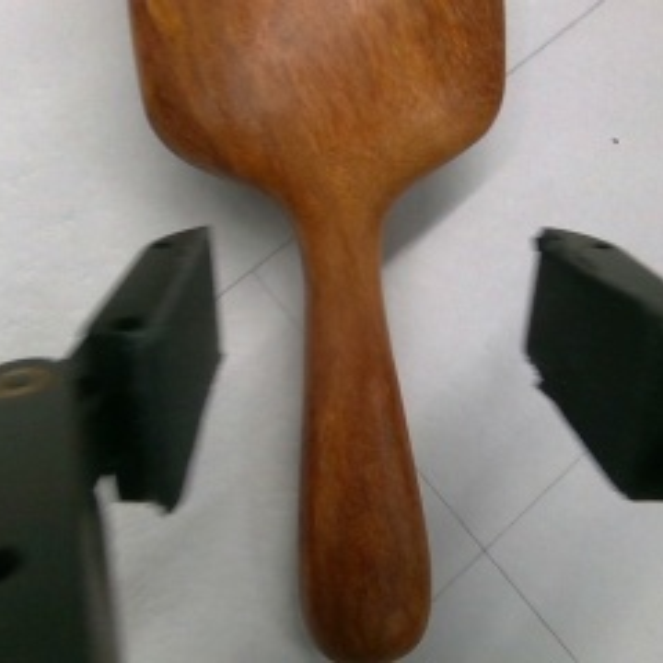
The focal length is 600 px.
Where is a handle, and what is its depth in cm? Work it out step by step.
Location: (363, 529)
Edge pixels: (306, 442), (408, 436)
Size in the image = sqrt((408 - 306)^2 + (442 - 436)^2) = 102 px
Actual size: about 2.1 cm
Distance = focal length * actual size / size in the image = 600 * 2.1 / 102 = 12.4 cm
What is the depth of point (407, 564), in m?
0.115
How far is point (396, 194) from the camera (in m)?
0.130
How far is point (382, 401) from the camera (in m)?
0.120
